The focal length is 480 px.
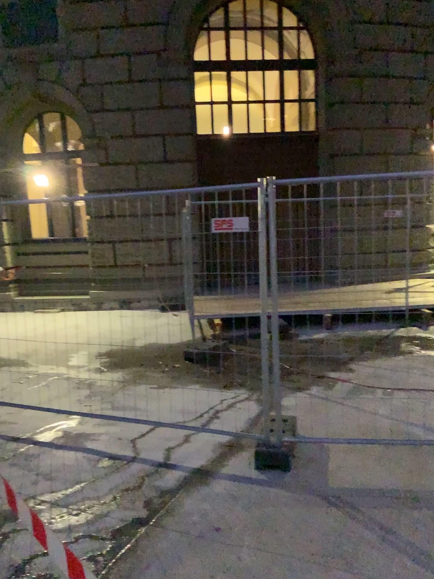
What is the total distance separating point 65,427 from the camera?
13.1ft

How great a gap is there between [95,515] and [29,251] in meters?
2.26

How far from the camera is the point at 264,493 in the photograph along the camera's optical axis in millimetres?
2965

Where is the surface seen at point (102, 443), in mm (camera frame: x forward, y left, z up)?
(3729, 887, -1243)

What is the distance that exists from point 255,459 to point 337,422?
0.87m

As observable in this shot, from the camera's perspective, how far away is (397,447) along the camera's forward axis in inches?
135

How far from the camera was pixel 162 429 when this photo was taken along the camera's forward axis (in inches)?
157

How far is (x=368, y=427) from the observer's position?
3.78 metres

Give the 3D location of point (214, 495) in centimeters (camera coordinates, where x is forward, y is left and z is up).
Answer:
(296, 1, -131)

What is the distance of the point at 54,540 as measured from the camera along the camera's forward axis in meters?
2.56

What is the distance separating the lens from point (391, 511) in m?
2.72

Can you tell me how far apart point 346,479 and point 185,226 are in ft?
6.60

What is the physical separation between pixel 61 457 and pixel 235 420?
1.42 meters

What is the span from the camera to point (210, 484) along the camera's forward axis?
310cm

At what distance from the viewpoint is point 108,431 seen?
3.93 m

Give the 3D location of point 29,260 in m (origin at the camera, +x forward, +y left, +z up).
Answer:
(4.09, 1.59, 0.20)
